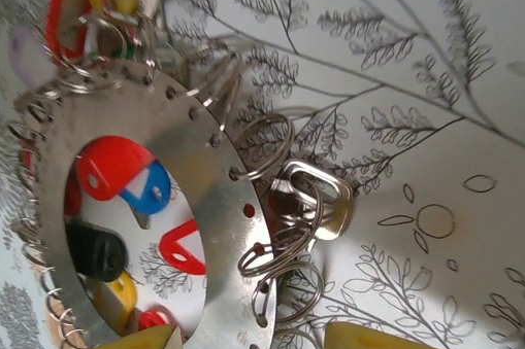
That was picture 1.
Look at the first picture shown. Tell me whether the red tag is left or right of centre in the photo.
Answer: left
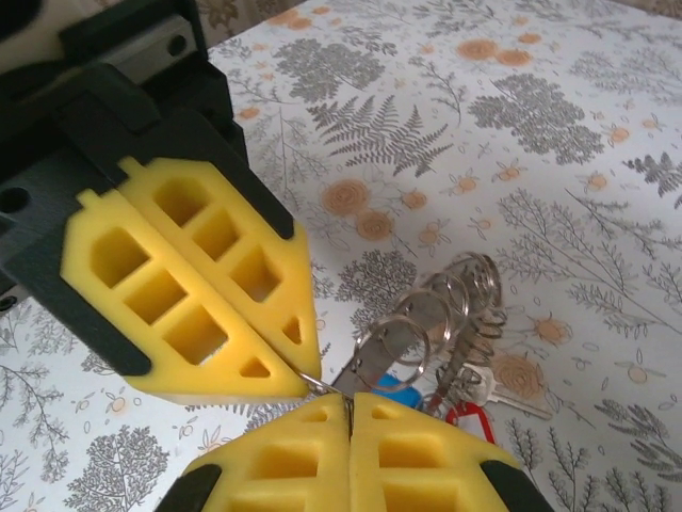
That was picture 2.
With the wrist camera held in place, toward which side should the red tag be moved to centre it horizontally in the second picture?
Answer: left
